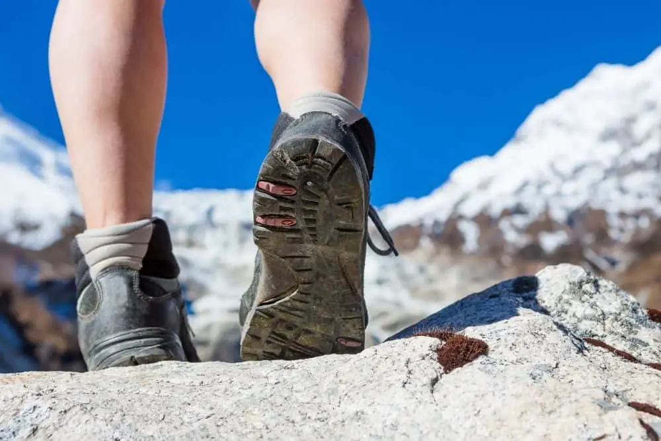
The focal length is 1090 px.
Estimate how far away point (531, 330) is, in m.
1.05
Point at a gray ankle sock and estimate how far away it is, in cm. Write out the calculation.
Location: (326, 106)
Opposite edges: (292, 102), (361, 112)
Span in the image = sqrt((361 - 292)^2 + (112 - 102)^2) = 70 px
True span: about 6.8 cm
Depth = focal length * true span / span in the image = 1090 * 6.8 / 70 = 105.9 cm
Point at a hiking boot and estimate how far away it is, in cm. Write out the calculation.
Location: (311, 240)
Opposite edges: (295, 358), (326, 114)
Span in the image = sqrt((326 - 295)^2 + (358 - 114)^2) = 246 px
True span: about 23.3 cm
Depth = focal length * true span / span in the image = 1090 * 23.3 / 246 = 103.2 cm
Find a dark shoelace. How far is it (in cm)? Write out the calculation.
Location: (383, 235)
Opposite edges: (370, 205), (388, 254)
Span in the image = sqrt((388 - 370)^2 + (254 - 205)^2) = 52 px
True span: about 6.0 cm
Depth = focal length * true span / span in the image = 1090 * 6.0 / 52 = 125.8 cm
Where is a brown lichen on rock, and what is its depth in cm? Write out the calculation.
Location: (456, 348)
Opposite edges: (412, 336), (485, 354)
Span in the image = sqrt((485 - 412)^2 + (354 - 336)^2) = 75 px
True span: about 6.7 cm
Depth = focal length * true span / span in the image = 1090 * 6.7 / 75 = 97.4 cm
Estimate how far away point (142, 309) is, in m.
1.15
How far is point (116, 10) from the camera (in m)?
1.16
